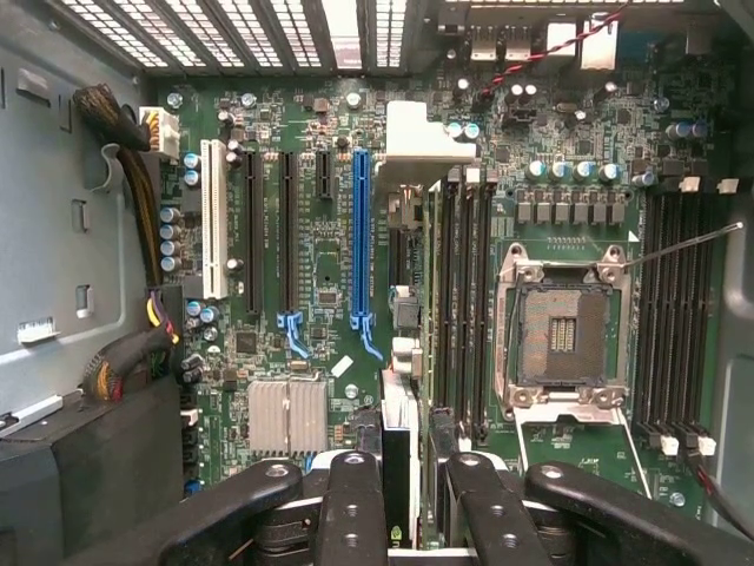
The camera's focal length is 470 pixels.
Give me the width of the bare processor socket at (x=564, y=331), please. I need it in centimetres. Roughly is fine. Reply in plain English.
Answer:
Side to side, the width of the bare processor socket at (x=564, y=331) is about 8cm.
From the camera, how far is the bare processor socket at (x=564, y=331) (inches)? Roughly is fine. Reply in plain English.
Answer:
The distance between the lens and the bare processor socket at (x=564, y=331) is 10in.
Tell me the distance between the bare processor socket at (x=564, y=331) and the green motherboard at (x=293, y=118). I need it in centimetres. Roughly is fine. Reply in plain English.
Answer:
Between the bare processor socket at (x=564, y=331) and the green motherboard at (x=293, y=118), the distance is 20cm.
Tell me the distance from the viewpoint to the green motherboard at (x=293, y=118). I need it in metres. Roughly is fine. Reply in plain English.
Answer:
The camera sees the green motherboard at (x=293, y=118) at a depth of 0.26m.
